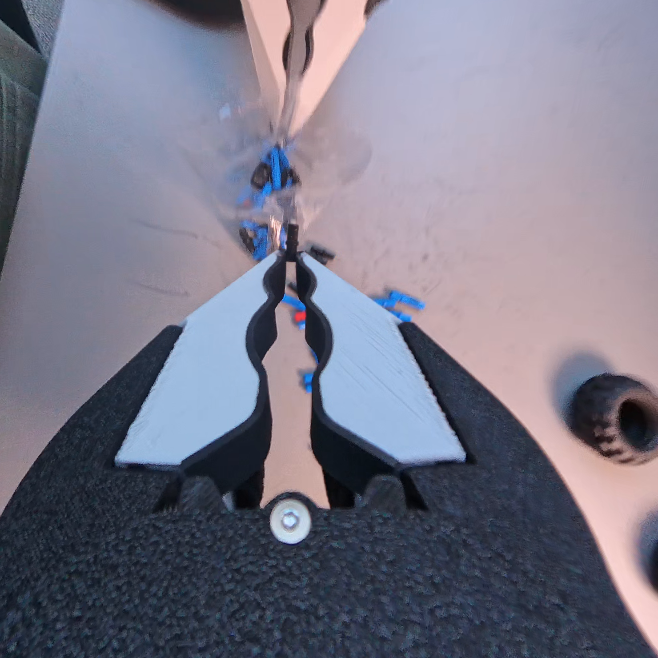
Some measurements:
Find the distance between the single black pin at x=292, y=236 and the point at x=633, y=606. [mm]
330 mm

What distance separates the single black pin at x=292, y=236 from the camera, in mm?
145 mm

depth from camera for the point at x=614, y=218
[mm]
285 mm

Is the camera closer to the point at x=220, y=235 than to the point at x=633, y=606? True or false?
true

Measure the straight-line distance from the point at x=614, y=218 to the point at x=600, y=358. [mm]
106 mm

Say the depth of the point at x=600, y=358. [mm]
279 mm

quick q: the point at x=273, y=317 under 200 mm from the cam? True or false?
true

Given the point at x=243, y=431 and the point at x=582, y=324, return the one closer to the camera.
the point at x=243, y=431

